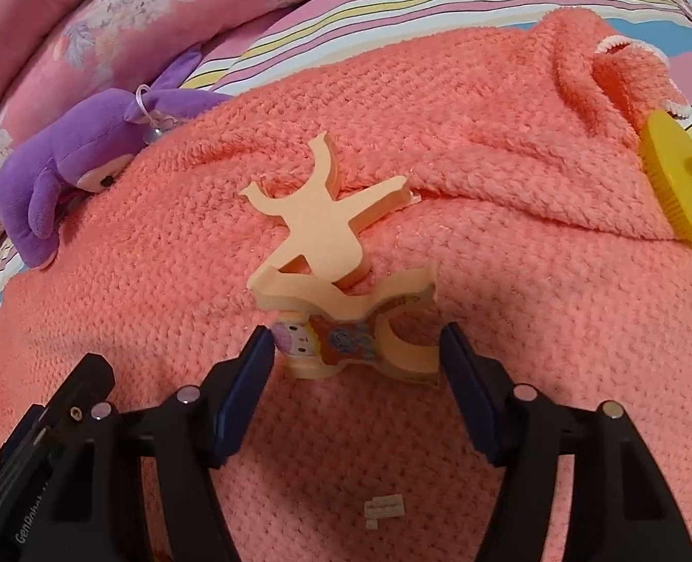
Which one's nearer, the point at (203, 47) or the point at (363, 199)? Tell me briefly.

Closer: the point at (363, 199)

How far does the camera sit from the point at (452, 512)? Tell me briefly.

9.9 cm.

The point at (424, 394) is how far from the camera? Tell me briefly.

It's roughly 12.1 cm from the lens.

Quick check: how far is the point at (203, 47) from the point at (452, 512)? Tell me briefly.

Looks like 39.6 cm.

